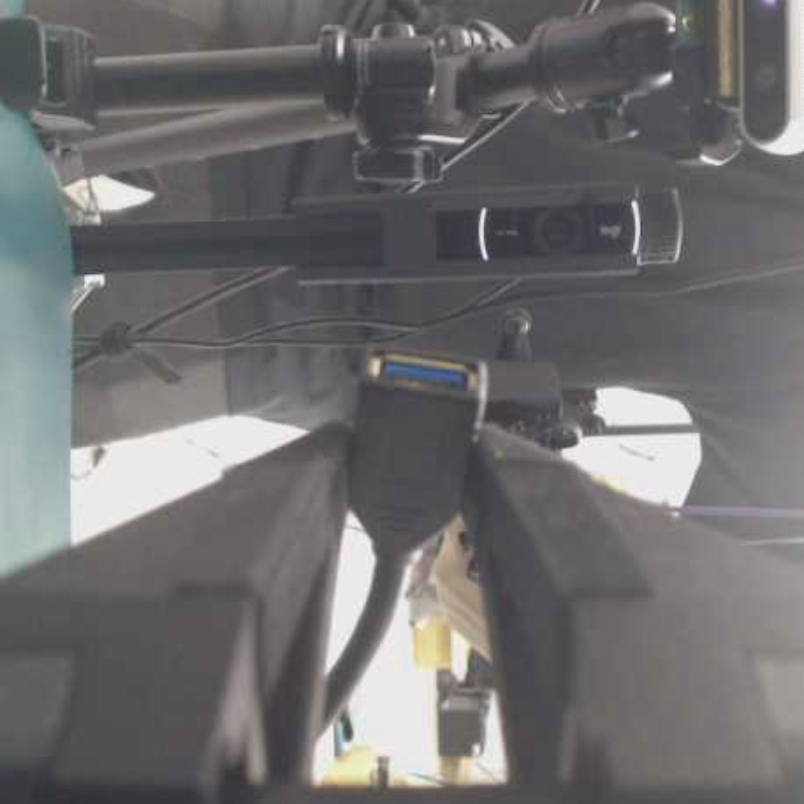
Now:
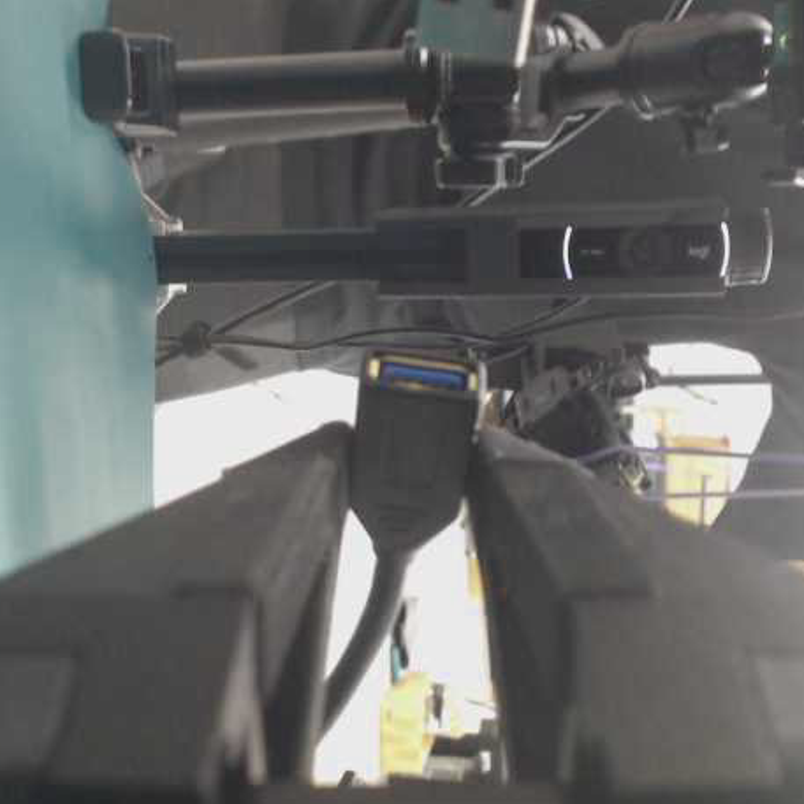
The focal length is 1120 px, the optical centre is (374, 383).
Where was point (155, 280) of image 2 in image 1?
[71, 273]
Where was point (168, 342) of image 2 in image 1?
[85, 342]
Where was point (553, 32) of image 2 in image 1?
[468, 34]
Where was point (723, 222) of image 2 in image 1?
[634, 200]
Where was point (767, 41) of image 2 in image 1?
[671, 29]
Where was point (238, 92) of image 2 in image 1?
[156, 88]
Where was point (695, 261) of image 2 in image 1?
[608, 240]
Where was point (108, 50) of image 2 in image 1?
[22, 33]
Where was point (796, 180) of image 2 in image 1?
[702, 158]
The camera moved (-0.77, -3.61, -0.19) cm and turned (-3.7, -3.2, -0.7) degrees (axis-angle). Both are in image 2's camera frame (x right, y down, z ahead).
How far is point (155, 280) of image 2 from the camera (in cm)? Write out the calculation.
In image 1: (71, 273)
Lens distortion: small
With the camera's turn undone = (71, 273) rotated by (3.7, 3.2, 0.7) degrees = (137, 198)
Parallax in y = 198 - 280 = -82 px
Pixels from centre = 198 - 383 = -185 px
Depth = (focal length * move down - pixels from centre * move ahead) / parallax = (1120 * (-3.61) - (-185) * (-0.19)) / (-82) = (-4043.2 - 35.15) / (-82) = -4078.35 / (-82) = 49.7 cm
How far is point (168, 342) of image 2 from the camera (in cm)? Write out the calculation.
In image 1: (85, 342)
Lens distortion: small
With the camera's turn undone = (85, 342) rotated by (3.7, 3.2, 0.7) degrees = (151, 267)
Parallax in y = 267 - 342 = -75 px
Pixels from centre = 267 - 383 = -116 px
Depth = (focal length * move down - pixels from centre * move ahead) / parallax = (1120 * (-3.61) - (-116) * (-0.19)) / (-75) = (-4043.2 - 22.04) / (-75) = -4065.24 / (-75) = 54.2 cm
